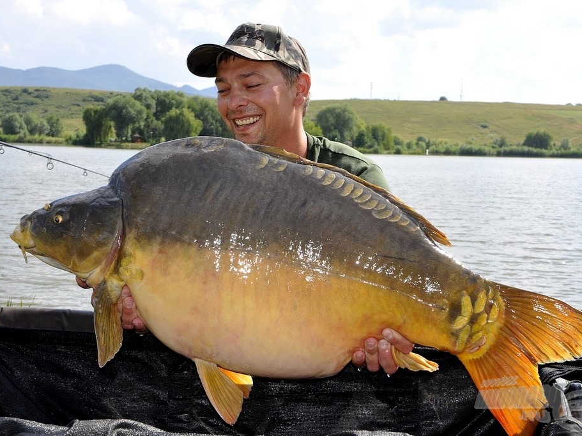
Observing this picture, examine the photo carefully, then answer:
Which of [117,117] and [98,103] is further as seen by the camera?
[98,103]

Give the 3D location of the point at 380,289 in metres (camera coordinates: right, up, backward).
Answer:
(0.22, -0.17, -1.51)

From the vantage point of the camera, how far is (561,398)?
1.53m

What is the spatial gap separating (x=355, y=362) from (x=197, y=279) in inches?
19.2

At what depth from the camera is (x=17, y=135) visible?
35211mm

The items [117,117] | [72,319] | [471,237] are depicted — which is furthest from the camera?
[117,117]

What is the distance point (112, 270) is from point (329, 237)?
1.85ft

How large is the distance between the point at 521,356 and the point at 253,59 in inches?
58.8

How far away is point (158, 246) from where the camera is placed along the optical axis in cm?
154

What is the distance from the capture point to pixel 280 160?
1.64 m

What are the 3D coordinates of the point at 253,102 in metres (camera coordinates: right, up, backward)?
(-0.16, 0.48, -2.62)

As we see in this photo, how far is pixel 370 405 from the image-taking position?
179 centimetres

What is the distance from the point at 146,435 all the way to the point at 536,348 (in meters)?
0.90

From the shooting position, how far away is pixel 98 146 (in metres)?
34.3

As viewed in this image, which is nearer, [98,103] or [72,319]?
[72,319]

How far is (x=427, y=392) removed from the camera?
1797 mm

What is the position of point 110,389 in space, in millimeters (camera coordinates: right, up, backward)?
(-526, -500, -1815)

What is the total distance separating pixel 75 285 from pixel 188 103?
1414 inches

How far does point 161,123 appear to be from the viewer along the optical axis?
3828 centimetres

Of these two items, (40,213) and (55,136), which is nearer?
(40,213)

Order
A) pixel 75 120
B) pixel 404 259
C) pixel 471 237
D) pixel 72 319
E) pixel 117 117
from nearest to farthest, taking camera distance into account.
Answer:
pixel 404 259 < pixel 72 319 < pixel 471 237 < pixel 117 117 < pixel 75 120

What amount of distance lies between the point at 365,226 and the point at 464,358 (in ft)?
1.31

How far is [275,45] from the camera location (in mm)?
2566
